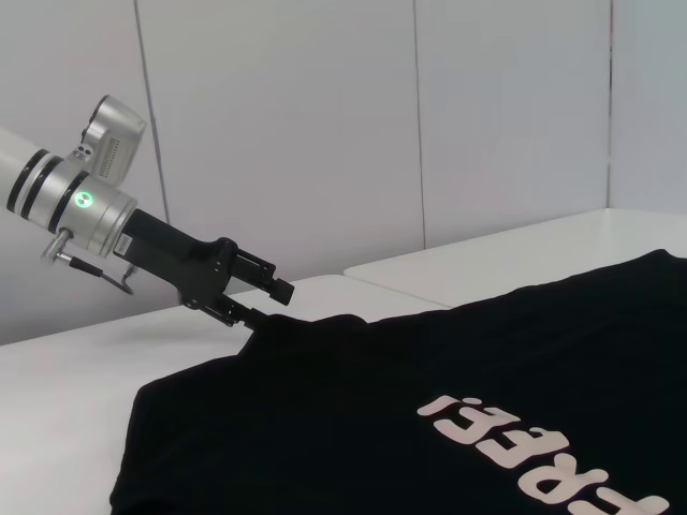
[request] Could you estimate how much farther the point at 30,211 is from the camera than the point at 199,472?
[reply] 0.144 meters.
[request] Between the point at 529,75 and the point at 30,211, how far is it?
[reply] 0.801 meters.
[request] farther from camera: the point at 122,170 than the point at 529,75? Answer yes or no.
[reply] No.
[request] From where this photo was taken, how far away is the point at 663,138?
[reply] 1.070 meters.
